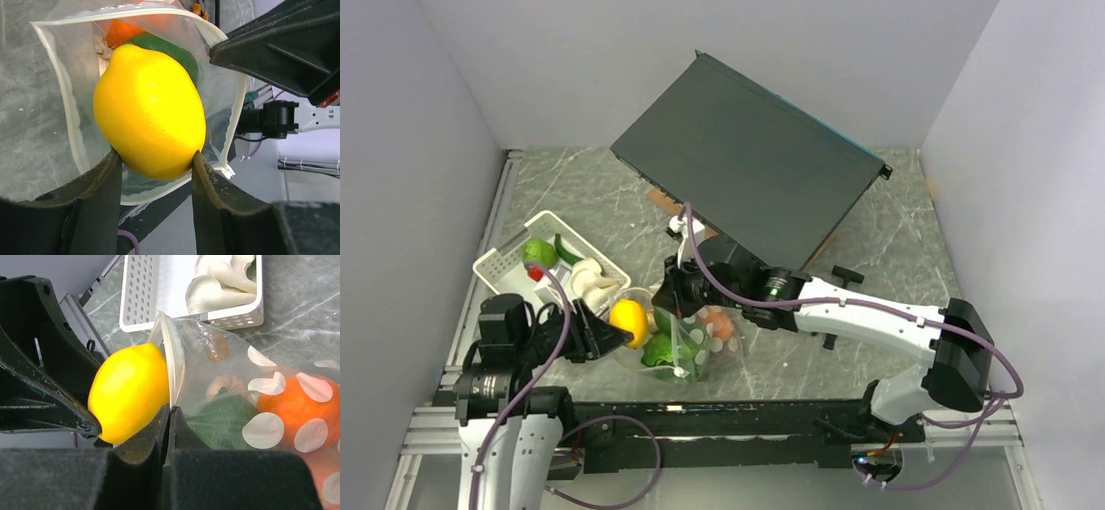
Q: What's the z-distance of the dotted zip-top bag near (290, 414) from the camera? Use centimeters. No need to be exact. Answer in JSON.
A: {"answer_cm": 16}
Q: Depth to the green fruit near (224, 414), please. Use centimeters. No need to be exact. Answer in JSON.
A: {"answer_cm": 16}
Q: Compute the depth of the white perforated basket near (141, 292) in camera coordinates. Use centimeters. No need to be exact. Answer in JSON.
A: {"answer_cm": 39}
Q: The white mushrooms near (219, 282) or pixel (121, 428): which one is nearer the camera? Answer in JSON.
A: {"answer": "pixel (121, 428)"}
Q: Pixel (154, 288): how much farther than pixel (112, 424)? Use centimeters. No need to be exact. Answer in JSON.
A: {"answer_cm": 24}
